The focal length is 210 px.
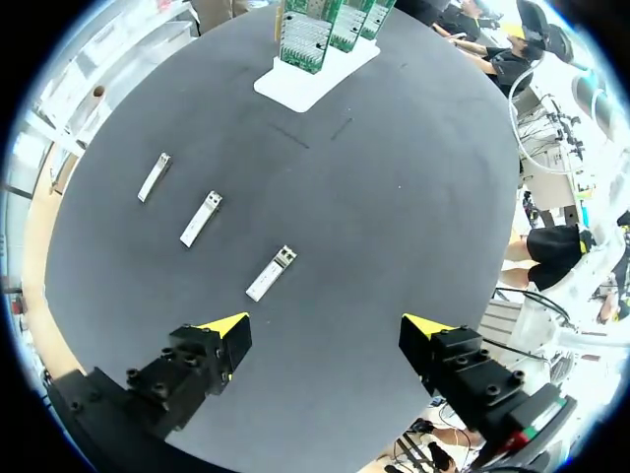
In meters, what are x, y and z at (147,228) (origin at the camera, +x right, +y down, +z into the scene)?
(-0.187, -0.014, 0.158)

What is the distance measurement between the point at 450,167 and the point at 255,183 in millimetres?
255

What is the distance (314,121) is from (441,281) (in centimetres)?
24.0

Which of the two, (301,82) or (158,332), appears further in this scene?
(301,82)

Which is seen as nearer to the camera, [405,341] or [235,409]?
[405,341]

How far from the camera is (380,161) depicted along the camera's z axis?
217 mm

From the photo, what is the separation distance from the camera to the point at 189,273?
167mm

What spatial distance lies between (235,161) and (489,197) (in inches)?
14.56

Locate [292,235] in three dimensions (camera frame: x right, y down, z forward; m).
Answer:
(-0.030, -0.006, 0.191)

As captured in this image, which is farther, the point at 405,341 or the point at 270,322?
the point at 270,322

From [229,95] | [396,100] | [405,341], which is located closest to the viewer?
[405,341]

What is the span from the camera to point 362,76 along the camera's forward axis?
22.5 cm

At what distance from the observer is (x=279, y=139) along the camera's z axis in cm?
19.5

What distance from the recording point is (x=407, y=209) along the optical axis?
0.22 meters

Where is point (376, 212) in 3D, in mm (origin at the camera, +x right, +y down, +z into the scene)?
(54, -30, 210)

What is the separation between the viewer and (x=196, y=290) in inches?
6.58

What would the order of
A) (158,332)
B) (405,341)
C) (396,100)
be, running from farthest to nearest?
1. (396,100)
2. (158,332)
3. (405,341)

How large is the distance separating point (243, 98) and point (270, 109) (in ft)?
0.14

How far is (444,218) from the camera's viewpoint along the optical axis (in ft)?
0.76

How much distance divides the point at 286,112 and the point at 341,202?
12.1 centimetres

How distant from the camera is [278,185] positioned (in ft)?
0.63

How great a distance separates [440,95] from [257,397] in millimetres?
520

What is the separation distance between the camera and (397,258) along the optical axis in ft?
0.69
